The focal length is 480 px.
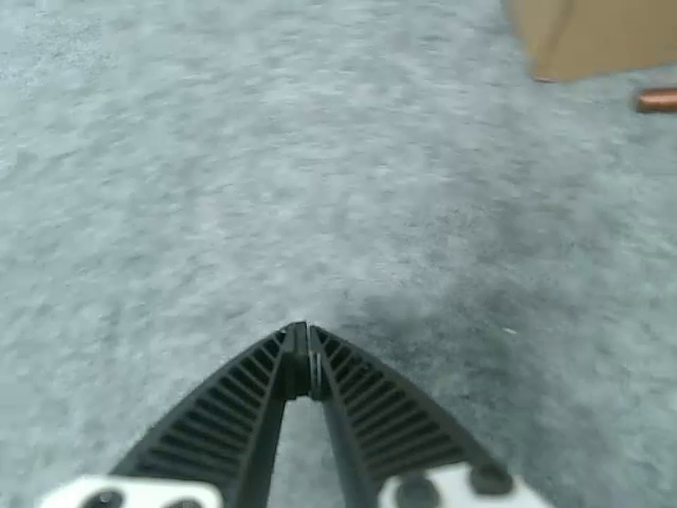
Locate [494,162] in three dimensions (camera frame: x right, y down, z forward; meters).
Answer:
(0.062, -0.036, 0.188)

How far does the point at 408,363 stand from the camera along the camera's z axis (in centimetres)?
16.0

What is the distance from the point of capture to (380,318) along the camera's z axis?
0.167 metres

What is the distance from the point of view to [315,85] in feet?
0.681

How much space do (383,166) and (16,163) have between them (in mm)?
152

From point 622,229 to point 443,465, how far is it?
0.135 meters

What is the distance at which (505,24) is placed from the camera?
21.5cm

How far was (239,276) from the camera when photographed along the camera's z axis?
0.575 feet

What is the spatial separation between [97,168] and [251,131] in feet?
0.210

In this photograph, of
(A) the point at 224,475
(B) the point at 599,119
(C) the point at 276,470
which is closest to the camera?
(A) the point at 224,475

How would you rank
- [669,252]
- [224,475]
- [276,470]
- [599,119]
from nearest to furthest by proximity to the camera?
[224,475] → [276,470] → [669,252] → [599,119]

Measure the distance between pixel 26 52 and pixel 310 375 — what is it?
21.6 cm

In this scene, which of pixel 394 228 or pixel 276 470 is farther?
pixel 394 228

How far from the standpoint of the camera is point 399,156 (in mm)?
191

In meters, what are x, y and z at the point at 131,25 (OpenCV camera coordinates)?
(-0.097, -0.108, 0.226)

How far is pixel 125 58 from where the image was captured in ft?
0.717

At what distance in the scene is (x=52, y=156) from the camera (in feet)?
0.655

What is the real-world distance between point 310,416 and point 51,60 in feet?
0.654

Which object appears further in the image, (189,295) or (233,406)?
(189,295)

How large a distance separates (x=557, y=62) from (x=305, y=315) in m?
0.142

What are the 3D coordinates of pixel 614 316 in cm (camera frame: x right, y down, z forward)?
(9.4, 2.1, 16.3)

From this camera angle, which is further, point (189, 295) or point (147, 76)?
point (147, 76)

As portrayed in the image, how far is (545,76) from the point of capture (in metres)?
0.199
